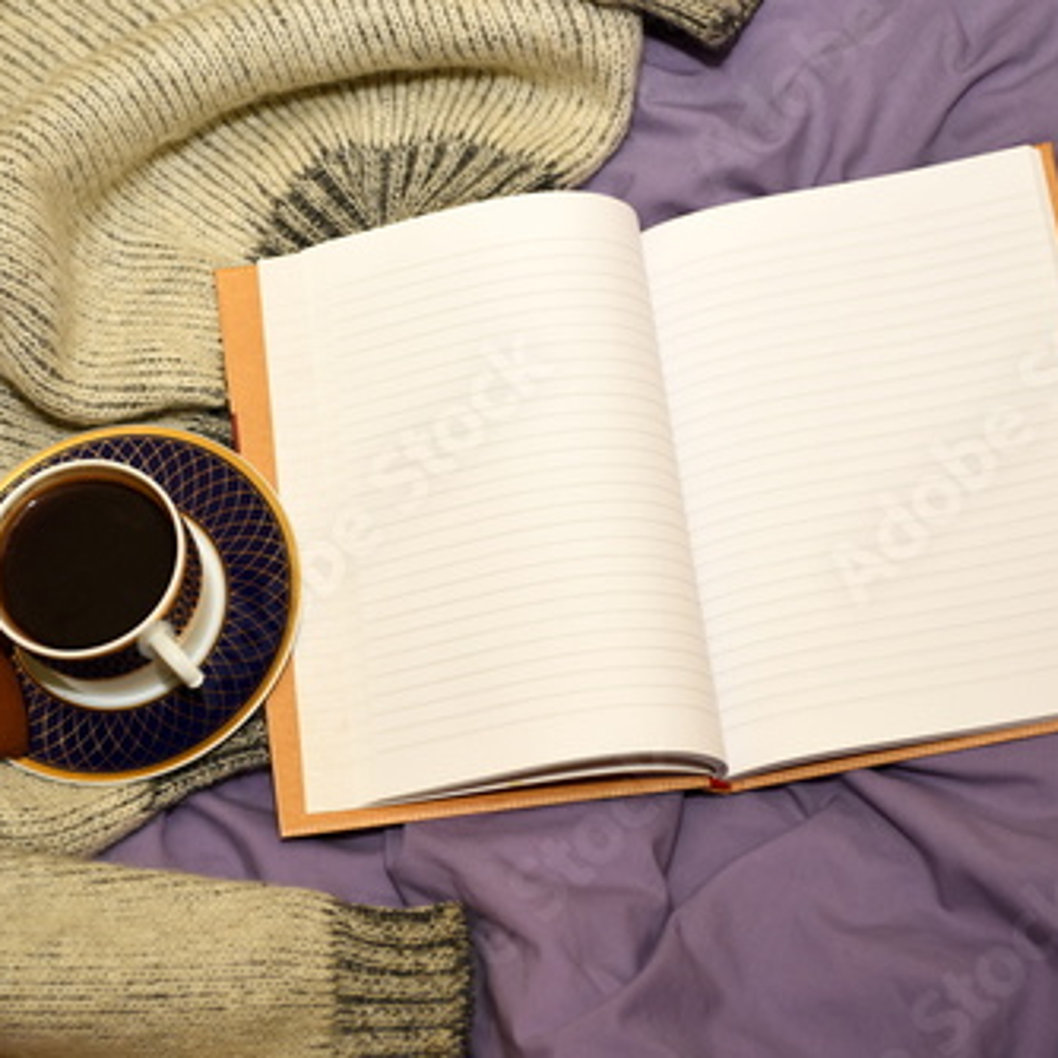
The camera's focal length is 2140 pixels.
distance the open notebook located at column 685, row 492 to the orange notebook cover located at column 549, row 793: 128 millimetres
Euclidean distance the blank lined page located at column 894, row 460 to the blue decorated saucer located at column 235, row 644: 262 millimetres
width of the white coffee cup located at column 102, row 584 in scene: 77 millimetres
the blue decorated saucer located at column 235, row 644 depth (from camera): 819 millimetres
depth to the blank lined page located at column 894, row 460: 824 millimetres
